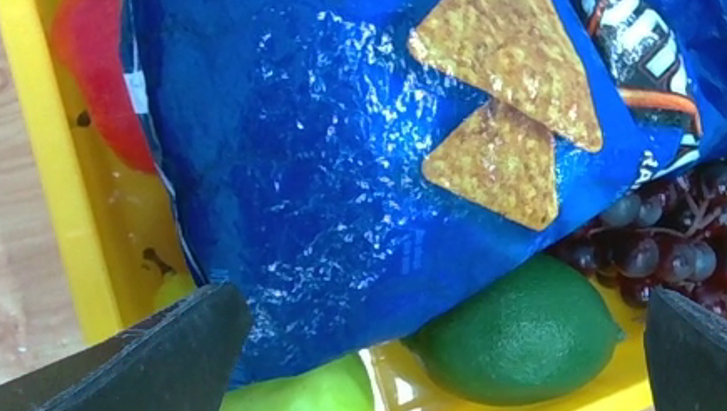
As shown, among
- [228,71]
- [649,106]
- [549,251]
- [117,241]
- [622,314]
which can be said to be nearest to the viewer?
[228,71]

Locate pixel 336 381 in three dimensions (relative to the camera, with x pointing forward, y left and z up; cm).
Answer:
(24.0, 0.8, -5.8)

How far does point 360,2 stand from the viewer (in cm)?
20.2

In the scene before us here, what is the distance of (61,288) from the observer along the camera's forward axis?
28.8cm

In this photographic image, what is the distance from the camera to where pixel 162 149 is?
0.679ft

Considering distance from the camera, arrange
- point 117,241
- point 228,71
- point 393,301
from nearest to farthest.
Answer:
1. point 228,71
2. point 393,301
3. point 117,241

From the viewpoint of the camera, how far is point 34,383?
99 millimetres

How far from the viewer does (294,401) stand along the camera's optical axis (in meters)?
0.233

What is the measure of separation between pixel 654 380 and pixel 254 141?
120 mm

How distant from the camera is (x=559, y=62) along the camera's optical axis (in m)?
0.227

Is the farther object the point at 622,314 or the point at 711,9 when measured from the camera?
the point at 622,314

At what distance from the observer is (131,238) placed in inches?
11.47

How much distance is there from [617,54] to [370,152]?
0.113m

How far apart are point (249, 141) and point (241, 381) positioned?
73 mm

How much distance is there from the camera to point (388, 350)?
0.318 meters

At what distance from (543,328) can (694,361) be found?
0.159m

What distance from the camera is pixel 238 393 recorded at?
0.761 ft

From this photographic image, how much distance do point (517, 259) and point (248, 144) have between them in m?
0.105

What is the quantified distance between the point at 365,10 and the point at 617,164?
0.339 feet

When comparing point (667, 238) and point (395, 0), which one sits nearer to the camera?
point (395, 0)

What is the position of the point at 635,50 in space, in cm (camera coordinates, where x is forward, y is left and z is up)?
(25.8, -10.1, 5.7)

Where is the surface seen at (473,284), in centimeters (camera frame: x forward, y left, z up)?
(24.9, -3.9, -2.8)

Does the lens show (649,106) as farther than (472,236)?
Yes
